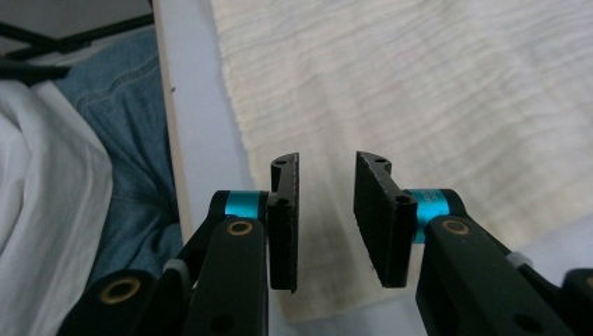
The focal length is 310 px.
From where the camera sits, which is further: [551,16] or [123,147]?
[123,147]

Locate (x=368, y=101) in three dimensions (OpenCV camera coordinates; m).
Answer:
(0.035, -0.032, 0.149)

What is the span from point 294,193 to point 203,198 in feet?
0.237

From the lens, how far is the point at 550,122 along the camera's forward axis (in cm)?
12.9

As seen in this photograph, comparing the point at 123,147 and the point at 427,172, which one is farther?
the point at 123,147

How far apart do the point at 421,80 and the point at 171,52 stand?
0.150 metres

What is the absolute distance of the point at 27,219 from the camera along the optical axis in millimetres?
194

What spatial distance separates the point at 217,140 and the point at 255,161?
0.97 inches

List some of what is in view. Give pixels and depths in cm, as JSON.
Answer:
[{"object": "cloth", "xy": [435, 91], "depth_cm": 14.5}]

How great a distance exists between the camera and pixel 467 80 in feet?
0.479

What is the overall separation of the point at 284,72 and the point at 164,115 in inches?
7.07

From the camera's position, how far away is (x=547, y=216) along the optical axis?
111mm

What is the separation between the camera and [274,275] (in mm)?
76

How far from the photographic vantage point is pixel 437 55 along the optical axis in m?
0.156

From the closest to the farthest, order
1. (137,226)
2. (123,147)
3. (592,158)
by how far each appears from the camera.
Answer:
1. (592,158)
2. (137,226)
3. (123,147)

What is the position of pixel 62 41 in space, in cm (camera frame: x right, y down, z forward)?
(-97.0, -52.4, 125.2)

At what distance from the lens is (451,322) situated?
6.0 centimetres

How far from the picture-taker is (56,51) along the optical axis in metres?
1.247
